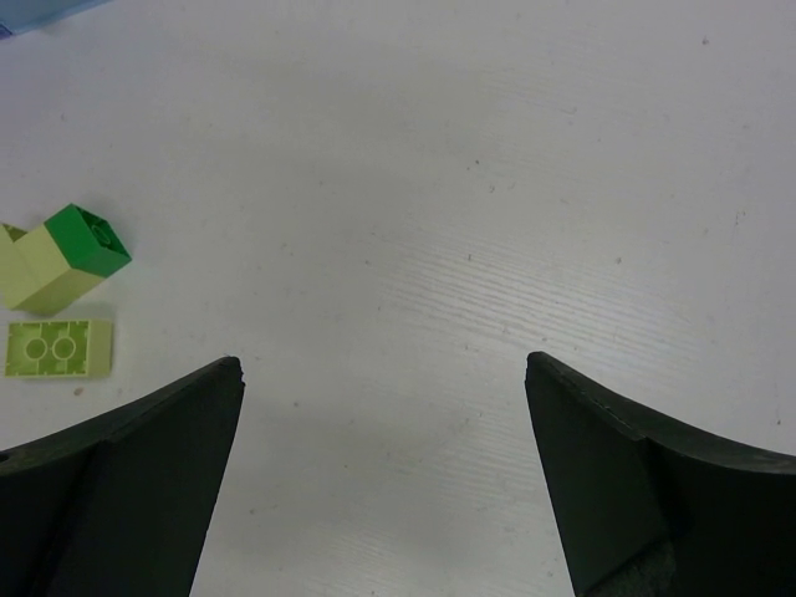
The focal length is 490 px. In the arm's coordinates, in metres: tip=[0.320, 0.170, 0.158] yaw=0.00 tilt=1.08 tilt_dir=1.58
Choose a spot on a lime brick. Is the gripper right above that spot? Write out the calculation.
Lime brick: at (45, 348)
Going straight down, the gripper lands at: (399, 383)
Error right in the picture ≈ -0.193 m
Error up in the picture ≈ 0.020 m
Picture right, in the arm's axes = (cos(yaw), sin(yaw)) = (cos(0.00), sin(0.00)) = (1.000, 0.000)
Picture up, in the arm's axes = (-sin(yaw), cos(yaw)) = (0.000, 1.000)
Move = error right · picture right + error up · picture up = -0.193 · (1.000, 0.000) + 0.020 · (0.000, 1.000) = (-0.193, 0.020) m
Target = tip + move = (0.320, 0.170) + (-0.193, 0.020) = (0.127, 0.190) m
Distance to move = √((-0.193)² + 0.020²) = 0.194 m
Lined up (within 0.02 m)? 0.194 ≥ 0.02, so no
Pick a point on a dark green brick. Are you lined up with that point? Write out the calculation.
Dark green brick: at (90, 245)
Going straight down, the gripper lands at: (399, 383)
Error right in the picture ≈ -0.165 m
Error up in the picture ≈ 0.074 m
Picture right, in the arm's axes = (cos(yaw), sin(yaw)) = (cos(0.00), sin(0.00)) = (1.000, 0.000)
Picture up, in the arm's axes = (-sin(yaw), cos(yaw)) = (0.000, 1.000)
Move = error right · picture right + error up · picture up = -0.165 · (1.000, 0.000) + 0.074 · (0.000, 1.000) = (-0.165, 0.074) m
Target = tip + move = (0.320, 0.170) + (-0.165, 0.074) = (0.155, 0.244) m
Distance to move = √((-0.165)² + 0.074²) = 0.181 m
Lined up (within 0.02 m)? 0.181 ≥ 0.02, so no
